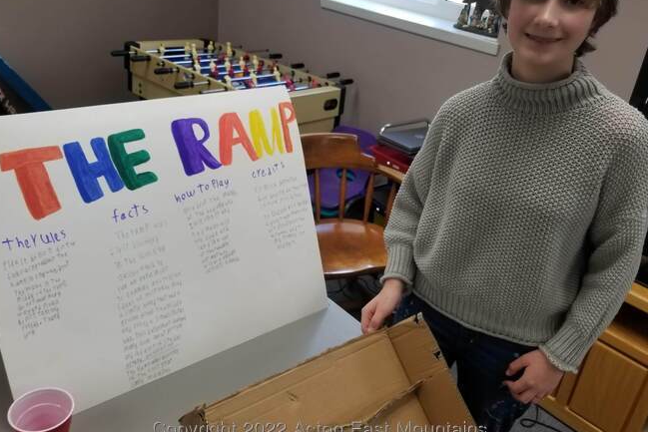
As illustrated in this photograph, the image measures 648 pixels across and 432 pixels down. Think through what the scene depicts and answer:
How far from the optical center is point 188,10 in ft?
11.3

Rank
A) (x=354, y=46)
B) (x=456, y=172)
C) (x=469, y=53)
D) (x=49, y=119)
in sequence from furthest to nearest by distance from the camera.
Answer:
(x=354, y=46) > (x=469, y=53) > (x=456, y=172) > (x=49, y=119)

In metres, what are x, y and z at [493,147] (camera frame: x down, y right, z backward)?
(-0.12, 0.29, -0.95)

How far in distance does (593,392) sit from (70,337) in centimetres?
162

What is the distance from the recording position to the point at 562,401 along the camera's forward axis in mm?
1903

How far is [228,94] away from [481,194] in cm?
48

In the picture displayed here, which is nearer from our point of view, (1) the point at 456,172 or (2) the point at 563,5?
(2) the point at 563,5

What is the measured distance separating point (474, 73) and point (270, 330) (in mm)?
1696

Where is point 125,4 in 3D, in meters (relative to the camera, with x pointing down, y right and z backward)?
(-1.22, -1.15, -3.22)

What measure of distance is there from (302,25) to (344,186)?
4.35 ft

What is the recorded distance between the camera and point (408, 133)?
2.23 meters

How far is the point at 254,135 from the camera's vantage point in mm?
1055

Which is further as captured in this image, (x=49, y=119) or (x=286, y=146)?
(x=286, y=146)

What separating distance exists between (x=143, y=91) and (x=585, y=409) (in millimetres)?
2310

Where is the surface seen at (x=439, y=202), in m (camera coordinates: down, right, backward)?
(-0.03, 0.22, -1.06)

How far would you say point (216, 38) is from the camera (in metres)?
3.66

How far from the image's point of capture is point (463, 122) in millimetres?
984

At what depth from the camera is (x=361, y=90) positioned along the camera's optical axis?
9.29 ft

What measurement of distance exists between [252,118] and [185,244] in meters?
0.28

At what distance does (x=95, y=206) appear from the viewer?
83 centimetres

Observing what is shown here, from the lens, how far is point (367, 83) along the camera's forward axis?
279cm

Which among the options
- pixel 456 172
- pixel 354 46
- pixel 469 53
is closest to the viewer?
pixel 456 172

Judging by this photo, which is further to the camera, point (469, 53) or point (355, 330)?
point (469, 53)
